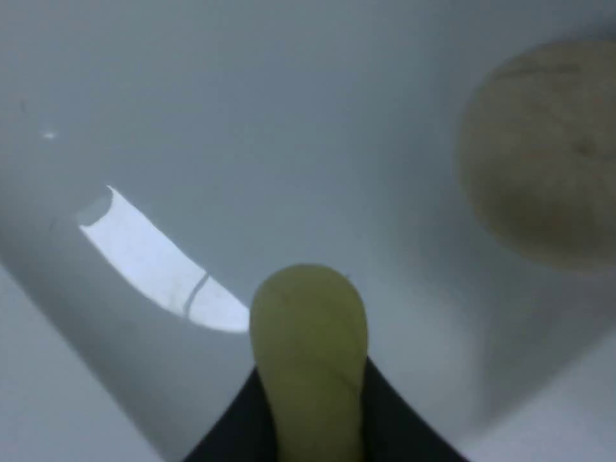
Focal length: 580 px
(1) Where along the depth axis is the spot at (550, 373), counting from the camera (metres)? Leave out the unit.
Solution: 0.180
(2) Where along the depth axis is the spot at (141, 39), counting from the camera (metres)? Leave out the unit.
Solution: 0.205
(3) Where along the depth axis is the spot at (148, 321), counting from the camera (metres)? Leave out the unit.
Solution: 0.225
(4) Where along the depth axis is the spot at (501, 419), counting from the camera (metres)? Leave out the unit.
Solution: 0.187
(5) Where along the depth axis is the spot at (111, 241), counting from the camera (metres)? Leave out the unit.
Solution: 0.224
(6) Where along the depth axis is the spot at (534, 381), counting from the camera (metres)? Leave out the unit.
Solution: 0.182
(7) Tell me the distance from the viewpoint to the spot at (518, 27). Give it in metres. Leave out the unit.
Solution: 0.169
